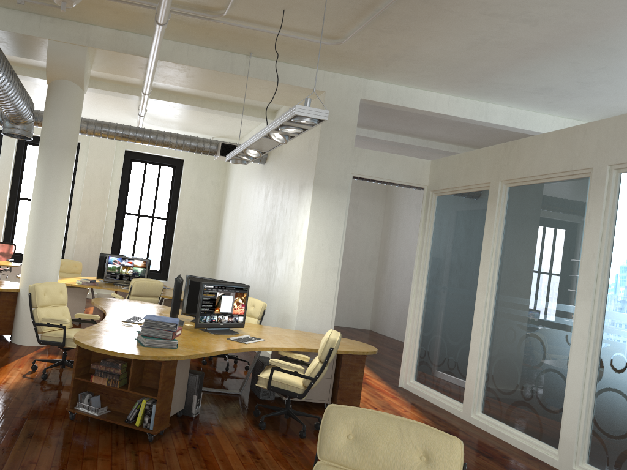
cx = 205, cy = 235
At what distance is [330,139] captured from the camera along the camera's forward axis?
310 inches

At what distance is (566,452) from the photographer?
5.16 metres

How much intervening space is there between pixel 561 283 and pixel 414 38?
3170 mm

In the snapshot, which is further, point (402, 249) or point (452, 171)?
point (402, 249)

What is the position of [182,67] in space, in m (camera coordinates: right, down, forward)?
(-0.31, -2.36, 7.65)

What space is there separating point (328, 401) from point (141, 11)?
5.20 meters

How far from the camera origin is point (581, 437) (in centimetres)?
505

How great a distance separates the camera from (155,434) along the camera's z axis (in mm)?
4447

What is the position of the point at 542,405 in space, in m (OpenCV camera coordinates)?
(3.48, 1.76, 5.60)

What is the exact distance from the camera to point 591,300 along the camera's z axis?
512 cm

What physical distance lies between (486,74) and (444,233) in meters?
2.18

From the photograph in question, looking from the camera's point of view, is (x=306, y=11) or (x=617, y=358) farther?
(x=306, y=11)

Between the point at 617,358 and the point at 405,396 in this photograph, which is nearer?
the point at 617,358

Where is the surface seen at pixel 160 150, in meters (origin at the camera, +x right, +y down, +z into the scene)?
(-1.17, -2.23, 14.39)

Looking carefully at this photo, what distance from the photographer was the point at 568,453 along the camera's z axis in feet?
16.8

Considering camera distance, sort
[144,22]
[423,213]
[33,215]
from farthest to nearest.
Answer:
1. [423,213]
2. [33,215]
3. [144,22]

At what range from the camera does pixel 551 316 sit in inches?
222

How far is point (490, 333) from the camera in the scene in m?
6.49

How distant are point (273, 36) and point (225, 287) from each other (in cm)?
328

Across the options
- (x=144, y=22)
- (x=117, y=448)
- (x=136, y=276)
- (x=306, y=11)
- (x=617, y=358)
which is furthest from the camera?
(x=136, y=276)

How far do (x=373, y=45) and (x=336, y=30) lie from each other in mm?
600

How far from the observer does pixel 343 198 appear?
791 cm

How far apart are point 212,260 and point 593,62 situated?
9.69m
